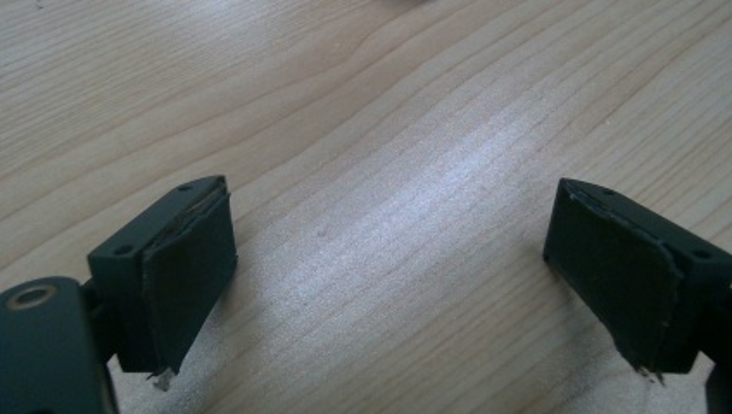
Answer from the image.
- What's the distance from my viewpoint to the point at (579, 173)?
a: 7.7 in b: 4.5 in
- b
- What is the true 3D distance from the point at (579, 173) to the point at (100, 392)?
a: 1.9 in b: 4.9 in c: 7.8 in d: 3.1 in
- b
- For this image, determine the depth of the point at (646, 147).
a: 2.4 in b: 4.7 in
- b
- Need depth of the point at (137, 128) from the camera.
a: 1.7 in b: 4.6 in c: 1.0 in d: 2.8 in
- b
- Distance from camera to the point at (30, 187): does it exceed 2.4 in?
a: Yes b: No
- a
